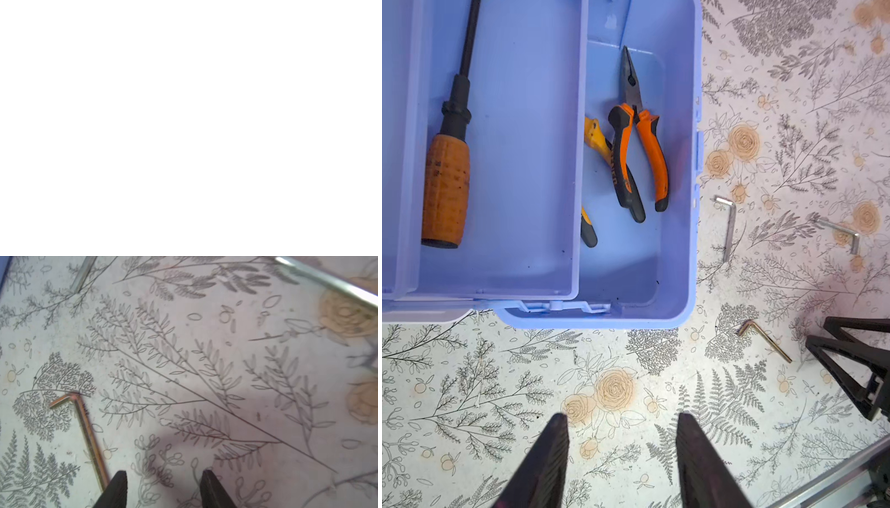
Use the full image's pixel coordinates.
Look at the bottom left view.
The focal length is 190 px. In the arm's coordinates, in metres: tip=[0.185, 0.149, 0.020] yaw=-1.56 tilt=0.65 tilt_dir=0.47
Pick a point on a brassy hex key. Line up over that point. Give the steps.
Brassy hex key: at (86, 426)
Spot straight below the gripper: (169, 472)
Gap right in the picture ≈ -0.054 m
Gap up in the picture ≈ 0.023 m
Picture right, in the arm's axes = (cos(yaw), sin(yaw)) = (cos(-1.56), sin(-1.56)) = (0.011, -1.000)
Picture up, in the arm's axes = (-sin(yaw), cos(yaw)) = (1.000, 0.011)
Move = gap right · picture right + gap up · picture up = -0.054 · (0.011, -1.000) + 0.023 · (1.000, 0.011) = (0.022, 0.054) m
New position = tip + move = (0.185, 0.149) + (0.022, 0.054) = (0.207, 0.203) m
Distance to move = √(0.022² + 0.054²) = 0.058 m
Lined up to begin with (within 0.02 m)? 0.058 ≥ 0.02, so no
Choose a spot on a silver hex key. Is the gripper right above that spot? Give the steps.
Silver hex key: at (350, 292)
Spot straight below the gripper: (169, 472)
Gap right in the picture ≈ 0.089 m
Gap up in the picture ≈ 0.084 m
Picture right, in the arm's axes = (cos(yaw), sin(yaw)) = (cos(-1.56), sin(-1.56)) = (0.011, -1.000)
Picture up, in the arm's axes = (-sin(yaw), cos(yaw)) = (1.000, 0.011)
Move = gap right · picture right + gap up · picture up = 0.089 · (0.011, -1.000) + 0.084 · (1.000, 0.011) = (0.085, -0.088) m
New position = tip + move = (0.185, 0.149) + (0.085, -0.088) = (0.270, 0.061) m
Distance to move = √(0.085² + (-0.088)²) = 0.122 m
Lined up (within 0.02 m)? 0.122 ≥ 0.02, so no
